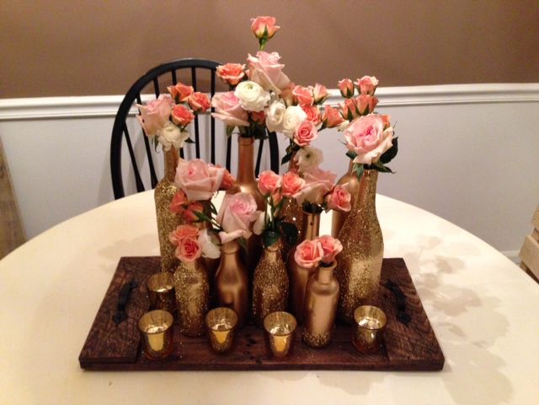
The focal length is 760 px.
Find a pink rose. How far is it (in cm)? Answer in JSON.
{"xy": [368, 138], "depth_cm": 112.8}
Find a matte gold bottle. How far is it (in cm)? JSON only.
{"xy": [320, 306], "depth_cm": 123.6}
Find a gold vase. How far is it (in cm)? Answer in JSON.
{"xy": [360, 251], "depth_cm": 128.7}
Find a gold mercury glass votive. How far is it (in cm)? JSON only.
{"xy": [157, 333], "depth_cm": 122.1}
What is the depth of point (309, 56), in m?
2.157
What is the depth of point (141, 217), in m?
1.685
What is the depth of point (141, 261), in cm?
149.4
